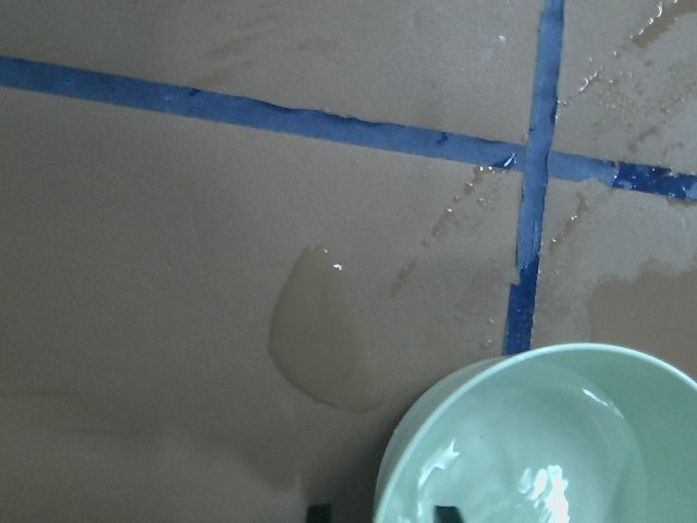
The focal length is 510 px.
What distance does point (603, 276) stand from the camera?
7.52 inches

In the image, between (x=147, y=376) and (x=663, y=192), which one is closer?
(x=147, y=376)

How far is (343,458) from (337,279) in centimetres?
6.2

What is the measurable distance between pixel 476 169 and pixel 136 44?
4.90 inches

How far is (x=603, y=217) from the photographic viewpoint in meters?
0.192

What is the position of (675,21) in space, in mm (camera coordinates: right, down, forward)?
(128, -95, 197)

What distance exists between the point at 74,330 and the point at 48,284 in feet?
0.056

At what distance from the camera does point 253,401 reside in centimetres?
17.2

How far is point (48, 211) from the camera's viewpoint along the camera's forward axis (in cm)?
16.4

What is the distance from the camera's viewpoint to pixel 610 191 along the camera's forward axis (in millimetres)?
192

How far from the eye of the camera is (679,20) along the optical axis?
198mm

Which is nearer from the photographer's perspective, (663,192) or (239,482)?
(239,482)

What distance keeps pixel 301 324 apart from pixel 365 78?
0.089 meters

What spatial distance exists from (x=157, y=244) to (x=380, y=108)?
0.296 ft

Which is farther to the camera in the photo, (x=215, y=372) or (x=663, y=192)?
(x=663, y=192)

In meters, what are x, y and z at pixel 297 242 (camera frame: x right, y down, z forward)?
(-0.018, -0.008, 0.175)

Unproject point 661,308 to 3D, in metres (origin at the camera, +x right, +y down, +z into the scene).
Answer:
(0.120, 0.017, 0.194)

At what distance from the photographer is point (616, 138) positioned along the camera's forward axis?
7.59 inches

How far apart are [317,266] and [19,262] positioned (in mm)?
96

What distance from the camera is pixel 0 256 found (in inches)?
6.36

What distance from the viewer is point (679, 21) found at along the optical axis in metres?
0.198
